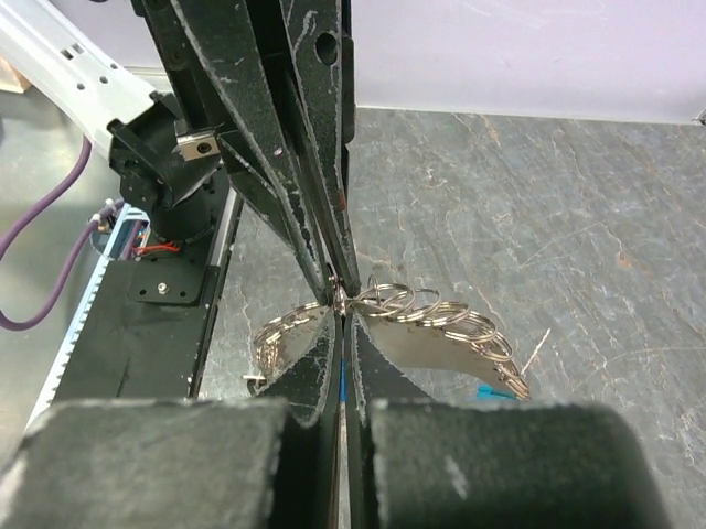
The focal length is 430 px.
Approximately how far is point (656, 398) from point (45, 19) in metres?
0.607

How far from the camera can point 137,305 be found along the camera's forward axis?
1.380 feet

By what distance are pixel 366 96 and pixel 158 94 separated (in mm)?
392

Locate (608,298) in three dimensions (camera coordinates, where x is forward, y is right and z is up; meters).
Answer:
(0.449, 0.270, -0.034)

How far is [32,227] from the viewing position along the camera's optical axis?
478 mm

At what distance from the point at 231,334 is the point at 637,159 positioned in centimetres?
56.9

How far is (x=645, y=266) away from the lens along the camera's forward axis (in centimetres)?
47.5

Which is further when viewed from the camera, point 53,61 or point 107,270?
point 107,270

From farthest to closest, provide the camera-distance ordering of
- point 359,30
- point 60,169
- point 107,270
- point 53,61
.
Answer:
1. point 359,30
2. point 60,169
3. point 107,270
4. point 53,61

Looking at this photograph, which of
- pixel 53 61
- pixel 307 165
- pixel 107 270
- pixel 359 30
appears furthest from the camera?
pixel 359 30

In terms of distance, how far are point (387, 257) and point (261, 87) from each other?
0.348 m

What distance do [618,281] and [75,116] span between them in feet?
1.789

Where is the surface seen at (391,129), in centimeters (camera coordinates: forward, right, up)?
(59.7, 5.5, 18.8)

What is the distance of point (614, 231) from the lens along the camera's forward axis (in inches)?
19.78

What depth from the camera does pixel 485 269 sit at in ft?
1.525

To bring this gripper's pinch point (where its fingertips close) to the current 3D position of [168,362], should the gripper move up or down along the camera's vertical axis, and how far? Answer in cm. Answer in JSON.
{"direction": "down", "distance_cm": 6.7}

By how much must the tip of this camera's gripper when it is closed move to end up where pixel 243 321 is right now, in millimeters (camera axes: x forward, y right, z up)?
(272, -103, -34)

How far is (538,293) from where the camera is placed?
1.474 ft

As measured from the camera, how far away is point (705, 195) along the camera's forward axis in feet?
1.782

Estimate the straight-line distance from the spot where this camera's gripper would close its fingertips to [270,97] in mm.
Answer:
78

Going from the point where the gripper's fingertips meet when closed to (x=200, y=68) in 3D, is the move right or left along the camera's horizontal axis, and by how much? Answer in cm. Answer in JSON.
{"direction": "left", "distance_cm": 5.0}

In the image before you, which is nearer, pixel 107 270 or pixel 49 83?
pixel 49 83

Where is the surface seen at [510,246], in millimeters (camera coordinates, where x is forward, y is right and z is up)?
(484, 179, 22)

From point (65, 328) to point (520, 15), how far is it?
0.669 metres

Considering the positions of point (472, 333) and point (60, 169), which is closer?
point (472, 333)

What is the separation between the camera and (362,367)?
98mm

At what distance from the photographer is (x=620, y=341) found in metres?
0.421
